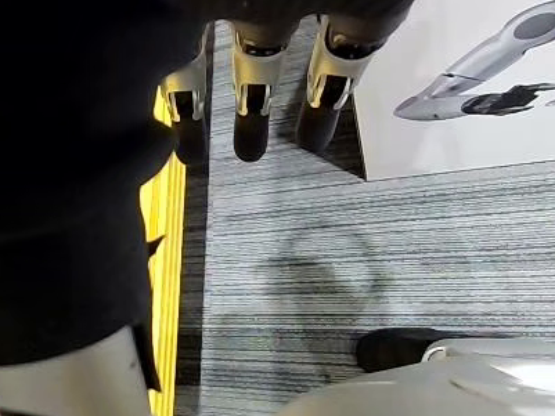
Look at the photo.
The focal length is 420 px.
In this image, the depth of the floor at pixel (457, 264) is roughly 54.9 cm.
The camera sees the surface at (316, 278) at a depth of 59.1 cm.
The distance between the lens and the surface at (234, 210) is 65.1 cm.
The camera is separated from the surface at (331, 51) by 12.7 cm.
